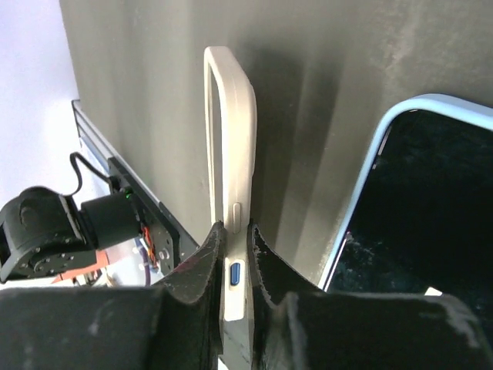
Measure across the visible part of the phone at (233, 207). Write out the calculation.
Physical size ≈ 13.1 cm
Opposite edges: (229, 49), (236, 319)
Size in the image = √((236 − 229)² + (319 − 49)²) = 270 px
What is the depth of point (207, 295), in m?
0.066
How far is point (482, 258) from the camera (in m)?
0.091
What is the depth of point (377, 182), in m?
0.111
